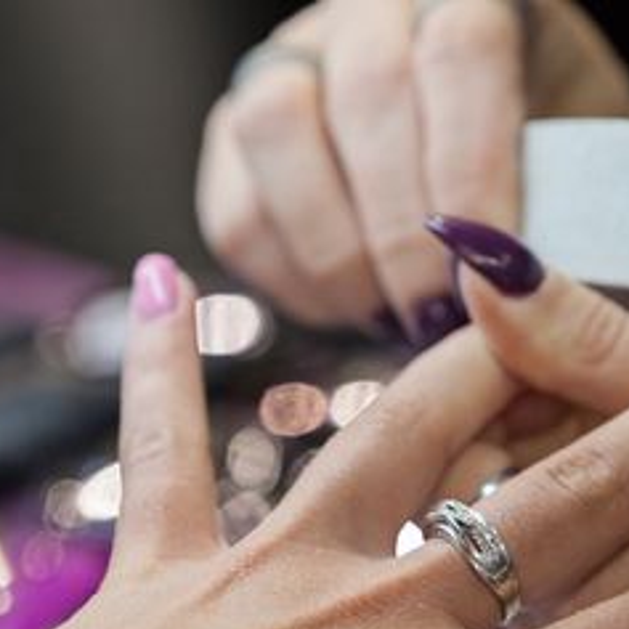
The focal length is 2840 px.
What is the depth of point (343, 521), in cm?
44.1
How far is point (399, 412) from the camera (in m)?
0.459
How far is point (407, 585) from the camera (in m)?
0.428
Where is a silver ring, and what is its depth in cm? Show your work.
Position in the image: (479, 550)
Edge pixels: (441, 502), (521, 609)
Apparent size = sqrt((521 - 441)^2 + (609 - 502)^2) = 134 px
True size: about 2.0 cm
Depth = focal length * true size / apparent size = 2840 * 2.0 / 134 = 42.4 cm
